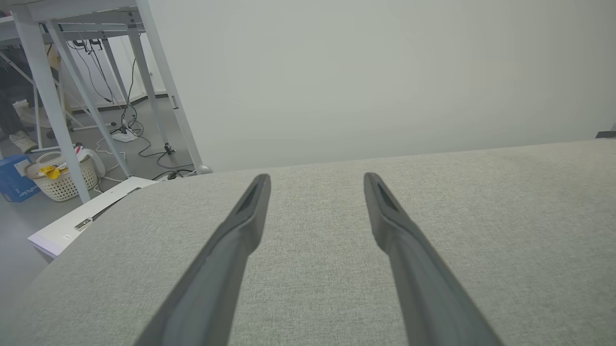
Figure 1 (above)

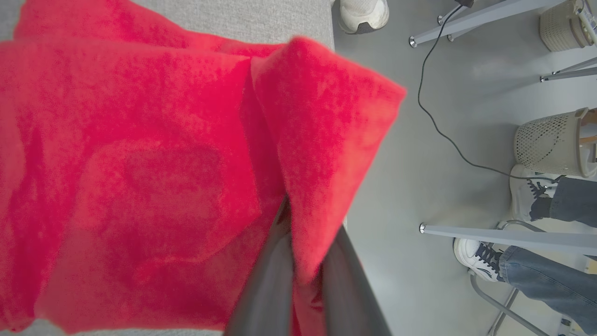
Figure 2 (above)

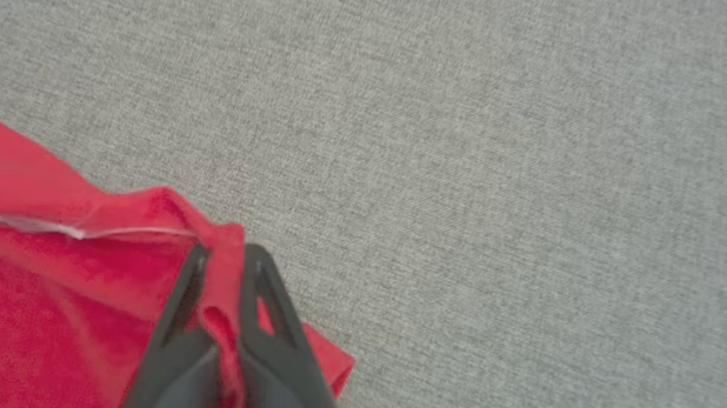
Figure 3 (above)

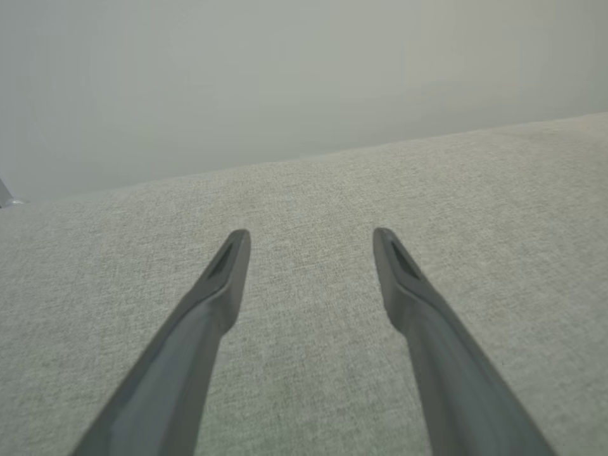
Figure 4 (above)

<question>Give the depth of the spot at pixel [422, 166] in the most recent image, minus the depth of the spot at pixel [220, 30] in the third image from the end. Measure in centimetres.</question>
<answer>5.6 cm</answer>
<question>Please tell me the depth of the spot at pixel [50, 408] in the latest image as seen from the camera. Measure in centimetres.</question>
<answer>roughly 11.0 cm</answer>
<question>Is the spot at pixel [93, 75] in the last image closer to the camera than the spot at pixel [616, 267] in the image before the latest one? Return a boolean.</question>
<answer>false</answer>
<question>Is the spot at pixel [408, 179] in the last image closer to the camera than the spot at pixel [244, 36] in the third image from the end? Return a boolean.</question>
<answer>false</answer>
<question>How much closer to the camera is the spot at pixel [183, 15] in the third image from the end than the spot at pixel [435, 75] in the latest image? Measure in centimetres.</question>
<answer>27.2 cm</answer>
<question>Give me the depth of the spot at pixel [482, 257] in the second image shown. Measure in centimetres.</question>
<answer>roughly 103.0 cm</answer>
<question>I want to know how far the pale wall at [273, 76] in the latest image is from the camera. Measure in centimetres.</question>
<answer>roughly 37.4 cm</answer>
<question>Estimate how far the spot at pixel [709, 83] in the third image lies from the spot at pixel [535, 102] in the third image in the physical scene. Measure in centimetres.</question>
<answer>roughly 6.3 cm</answer>
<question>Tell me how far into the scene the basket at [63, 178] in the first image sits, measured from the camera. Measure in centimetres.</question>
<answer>roughly 98.6 cm</answer>
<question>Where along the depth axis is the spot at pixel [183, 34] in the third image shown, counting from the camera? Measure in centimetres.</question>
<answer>roughly 18.6 cm</answer>
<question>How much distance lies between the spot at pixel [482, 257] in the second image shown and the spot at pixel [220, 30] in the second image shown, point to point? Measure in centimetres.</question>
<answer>roughly 136.0 cm</answer>
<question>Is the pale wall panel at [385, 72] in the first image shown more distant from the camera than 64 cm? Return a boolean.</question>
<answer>false</answer>
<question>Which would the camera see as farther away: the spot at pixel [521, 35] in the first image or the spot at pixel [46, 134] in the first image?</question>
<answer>the spot at pixel [46, 134] in the first image</answer>
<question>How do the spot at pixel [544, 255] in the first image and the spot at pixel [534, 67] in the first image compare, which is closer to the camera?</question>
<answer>the spot at pixel [544, 255] in the first image</answer>
